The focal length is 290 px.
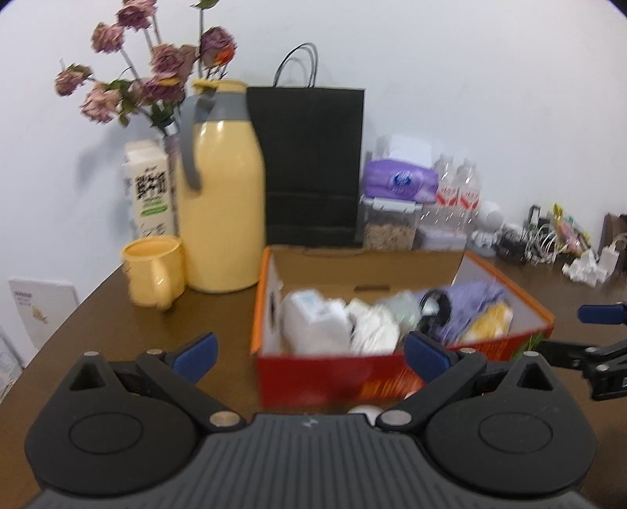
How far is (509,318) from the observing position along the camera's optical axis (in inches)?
11.50

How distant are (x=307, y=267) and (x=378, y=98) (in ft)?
1.38

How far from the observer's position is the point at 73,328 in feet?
1.01

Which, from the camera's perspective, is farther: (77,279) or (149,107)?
(77,279)

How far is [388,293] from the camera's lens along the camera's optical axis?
1.487 feet

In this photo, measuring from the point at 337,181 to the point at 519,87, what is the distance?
0.61 metres

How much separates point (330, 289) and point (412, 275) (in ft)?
0.45

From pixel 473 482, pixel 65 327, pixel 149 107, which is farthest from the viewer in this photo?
pixel 149 107

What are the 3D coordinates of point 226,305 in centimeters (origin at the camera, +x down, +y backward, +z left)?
(6.2, -40.2, 12.0)

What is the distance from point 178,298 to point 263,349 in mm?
238

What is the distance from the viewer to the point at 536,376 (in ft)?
0.23

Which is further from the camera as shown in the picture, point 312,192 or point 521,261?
point 521,261

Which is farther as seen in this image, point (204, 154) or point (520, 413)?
point (204, 154)

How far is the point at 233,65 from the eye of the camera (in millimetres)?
515

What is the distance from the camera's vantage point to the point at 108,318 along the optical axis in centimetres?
34.0

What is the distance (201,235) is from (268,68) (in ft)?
1.32

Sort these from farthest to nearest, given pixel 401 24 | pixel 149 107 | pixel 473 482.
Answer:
pixel 401 24
pixel 149 107
pixel 473 482

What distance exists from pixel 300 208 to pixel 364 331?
309 mm

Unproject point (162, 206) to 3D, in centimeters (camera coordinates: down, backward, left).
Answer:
(-10.1, -47.6, 26.9)

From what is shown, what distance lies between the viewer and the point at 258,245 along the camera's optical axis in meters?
0.45

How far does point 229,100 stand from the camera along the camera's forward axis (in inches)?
14.01

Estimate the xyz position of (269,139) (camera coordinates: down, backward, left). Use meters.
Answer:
(-0.222, -0.496, 0.076)

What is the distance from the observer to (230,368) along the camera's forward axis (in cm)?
28.9
